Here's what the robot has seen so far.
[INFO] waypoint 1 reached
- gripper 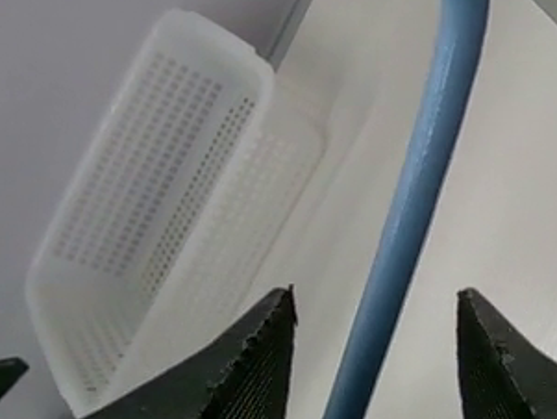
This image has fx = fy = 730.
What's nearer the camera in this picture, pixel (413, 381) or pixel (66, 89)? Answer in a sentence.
Of pixel (413, 381) and pixel (66, 89), nearest the camera position is pixel (413, 381).
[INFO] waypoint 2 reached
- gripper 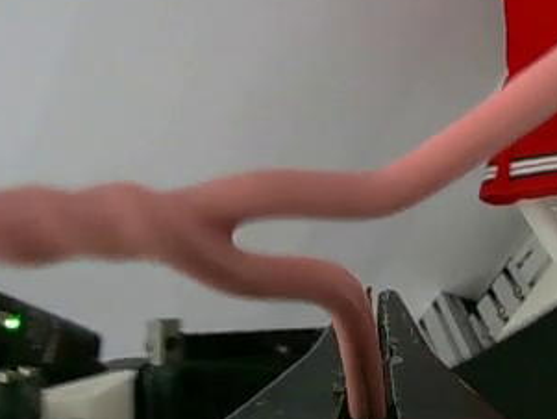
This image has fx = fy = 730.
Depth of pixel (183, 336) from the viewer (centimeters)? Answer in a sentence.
Measured from the camera, pixel (183, 336) is 29.3 centimeters away.
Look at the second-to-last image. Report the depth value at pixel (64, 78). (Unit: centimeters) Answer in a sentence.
Pixel (64, 78) is at a depth of 76.9 centimeters.
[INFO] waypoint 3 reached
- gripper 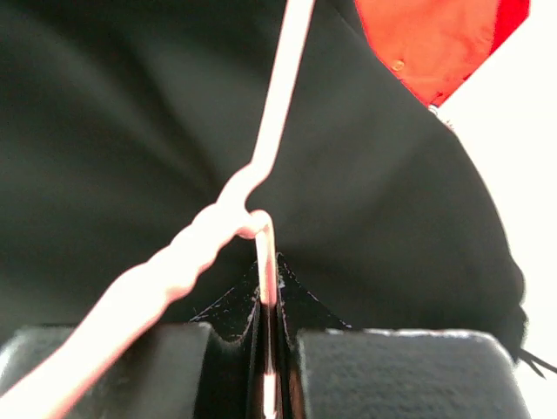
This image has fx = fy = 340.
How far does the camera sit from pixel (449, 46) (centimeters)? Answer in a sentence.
Pixel (449, 46) appears at a camera distance of 40.1 centimeters.
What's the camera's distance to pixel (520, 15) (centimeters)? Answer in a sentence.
Pixel (520, 15) has a depth from the camera of 36.1 centimeters.
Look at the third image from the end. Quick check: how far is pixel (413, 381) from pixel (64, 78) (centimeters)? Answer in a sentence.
Between pixel (413, 381) and pixel (64, 78), the distance is 47.2 centimeters.
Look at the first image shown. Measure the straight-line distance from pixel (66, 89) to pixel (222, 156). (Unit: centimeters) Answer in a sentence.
The vector from pixel (66, 89) to pixel (222, 156) has a length of 17.0 centimeters.
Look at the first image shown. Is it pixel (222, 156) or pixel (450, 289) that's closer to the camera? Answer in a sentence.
Between pixel (222, 156) and pixel (450, 289), the one closer to the camera is pixel (450, 289).
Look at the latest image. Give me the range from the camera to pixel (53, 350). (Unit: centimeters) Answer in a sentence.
Along the camera's viewing axis, pixel (53, 350) is 3.2 centimeters out.
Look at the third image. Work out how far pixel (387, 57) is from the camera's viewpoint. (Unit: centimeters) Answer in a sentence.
Pixel (387, 57) is at a depth of 43.4 centimeters.
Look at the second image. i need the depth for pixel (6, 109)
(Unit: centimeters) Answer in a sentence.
The depth of pixel (6, 109) is 61.7 centimeters.
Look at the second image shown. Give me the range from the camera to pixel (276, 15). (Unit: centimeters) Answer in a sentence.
The depth at pixel (276, 15) is 59.7 centimeters.
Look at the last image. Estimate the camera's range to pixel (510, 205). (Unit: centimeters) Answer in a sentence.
Relative to the camera, pixel (510, 205) sits at a depth of 37.2 centimeters.
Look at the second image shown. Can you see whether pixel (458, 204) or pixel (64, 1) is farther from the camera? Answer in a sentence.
Measured from the camera, the farther of pixel (458, 204) and pixel (64, 1) is pixel (458, 204).
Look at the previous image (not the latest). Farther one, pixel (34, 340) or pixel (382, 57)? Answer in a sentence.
For pixel (34, 340) versus pixel (382, 57), the deeper object is pixel (382, 57).
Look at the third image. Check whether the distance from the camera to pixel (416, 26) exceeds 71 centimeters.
No.
